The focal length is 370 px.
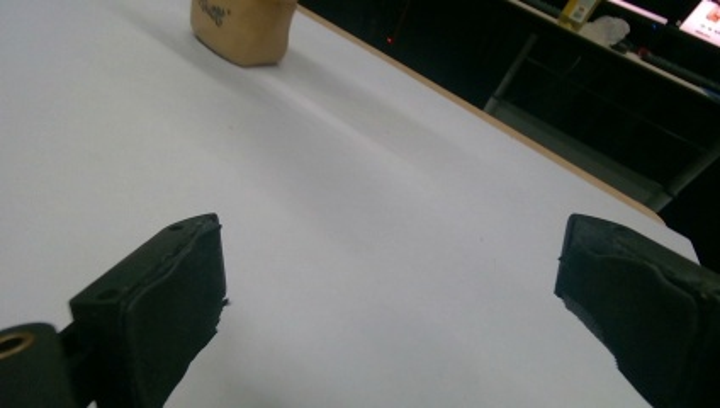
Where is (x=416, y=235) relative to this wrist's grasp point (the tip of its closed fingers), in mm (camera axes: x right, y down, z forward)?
(26, 12, 108)

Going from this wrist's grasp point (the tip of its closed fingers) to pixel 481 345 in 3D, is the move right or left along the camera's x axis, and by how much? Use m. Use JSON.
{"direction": "right", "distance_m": 0.049}

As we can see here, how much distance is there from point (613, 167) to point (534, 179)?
149.1cm

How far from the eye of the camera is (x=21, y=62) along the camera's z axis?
0.702ft

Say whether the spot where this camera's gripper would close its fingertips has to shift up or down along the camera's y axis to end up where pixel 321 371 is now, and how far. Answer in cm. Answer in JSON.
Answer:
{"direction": "down", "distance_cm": 5.7}

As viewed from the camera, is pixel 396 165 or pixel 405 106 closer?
pixel 396 165

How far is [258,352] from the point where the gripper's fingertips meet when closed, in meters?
0.071

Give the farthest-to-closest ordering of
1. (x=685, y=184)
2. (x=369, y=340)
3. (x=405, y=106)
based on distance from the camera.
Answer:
(x=685, y=184) > (x=405, y=106) > (x=369, y=340)

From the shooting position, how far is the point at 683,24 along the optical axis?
125.2cm

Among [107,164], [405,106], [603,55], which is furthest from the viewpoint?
[603,55]

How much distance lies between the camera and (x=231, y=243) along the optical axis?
0.554 feet

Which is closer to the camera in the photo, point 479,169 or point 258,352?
point 258,352

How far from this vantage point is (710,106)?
92.3 cm

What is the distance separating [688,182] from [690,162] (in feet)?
0.266

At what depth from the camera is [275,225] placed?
187mm

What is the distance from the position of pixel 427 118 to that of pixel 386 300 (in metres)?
0.240

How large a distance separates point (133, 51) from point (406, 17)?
1.800 metres

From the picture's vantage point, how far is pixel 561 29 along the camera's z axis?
0.968 meters

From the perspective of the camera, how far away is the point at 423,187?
10.42 inches

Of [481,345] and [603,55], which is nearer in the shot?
[481,345]

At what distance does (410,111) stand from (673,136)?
155.2 cm

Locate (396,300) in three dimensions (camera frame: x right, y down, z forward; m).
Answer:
(0.018, 0.046, 0.178)

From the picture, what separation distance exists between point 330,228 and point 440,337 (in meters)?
0.077

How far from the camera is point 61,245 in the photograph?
0.461 ft

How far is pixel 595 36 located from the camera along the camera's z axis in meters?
1.069

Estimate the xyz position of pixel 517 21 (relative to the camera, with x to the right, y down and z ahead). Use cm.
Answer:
(42.7, -49.4, 99.3)

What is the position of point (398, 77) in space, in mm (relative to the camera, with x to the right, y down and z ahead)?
(46, -149, 434)
